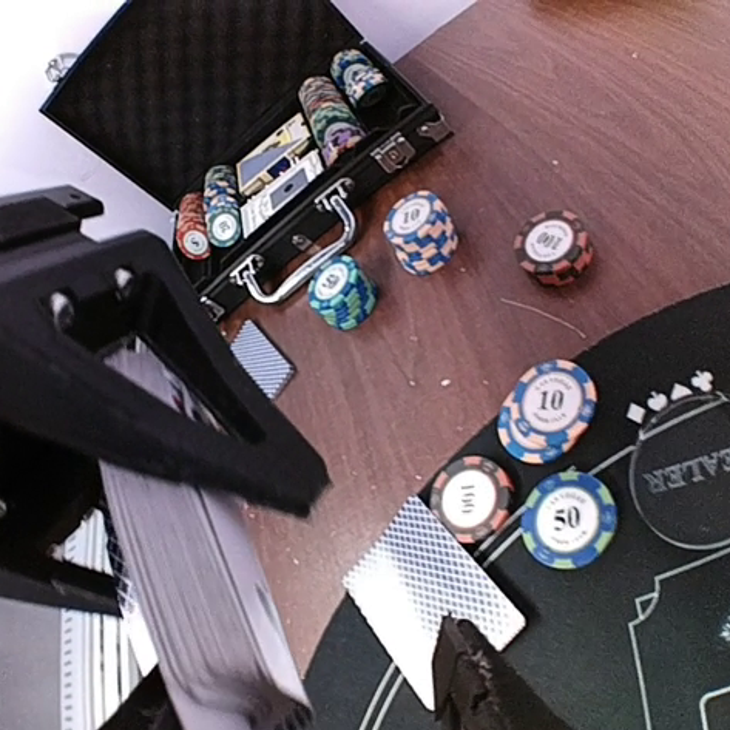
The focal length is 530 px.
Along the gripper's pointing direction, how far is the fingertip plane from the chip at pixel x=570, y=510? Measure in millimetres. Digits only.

88

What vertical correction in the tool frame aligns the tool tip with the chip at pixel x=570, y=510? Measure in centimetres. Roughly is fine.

4 down

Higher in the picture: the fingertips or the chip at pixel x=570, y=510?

the chip at pixel x=570, y=510

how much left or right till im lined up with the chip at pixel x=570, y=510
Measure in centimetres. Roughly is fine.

10 right

